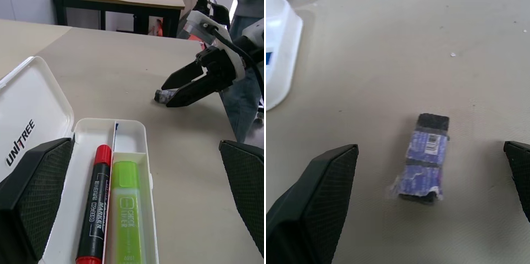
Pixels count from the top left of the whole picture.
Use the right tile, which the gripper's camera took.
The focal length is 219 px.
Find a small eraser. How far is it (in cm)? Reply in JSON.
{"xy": [426, 156], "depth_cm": 9.6}
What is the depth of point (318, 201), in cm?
6.1
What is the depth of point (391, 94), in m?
0.13
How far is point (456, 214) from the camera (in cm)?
9.7
